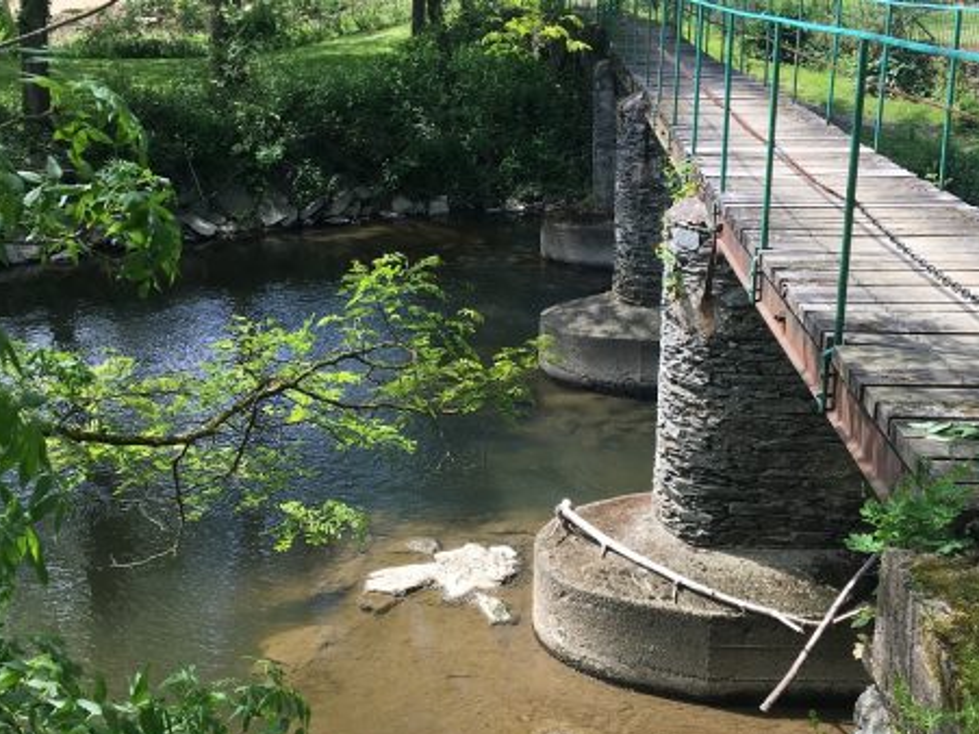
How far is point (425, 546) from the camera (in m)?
12.61
